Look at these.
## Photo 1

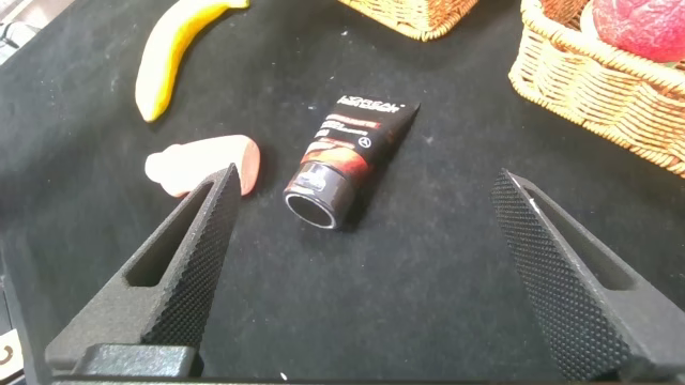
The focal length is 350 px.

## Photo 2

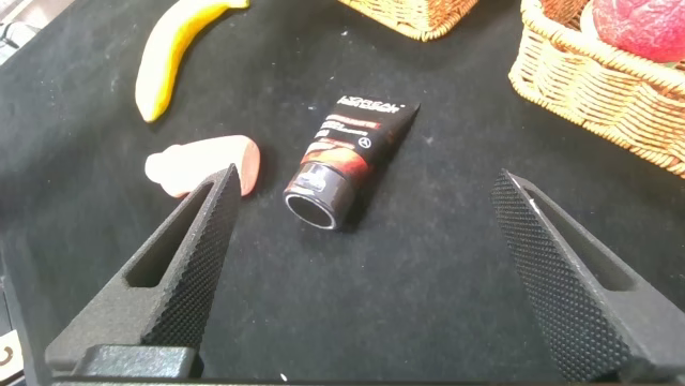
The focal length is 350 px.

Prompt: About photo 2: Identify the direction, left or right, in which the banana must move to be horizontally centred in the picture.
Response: right

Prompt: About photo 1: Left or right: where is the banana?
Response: left

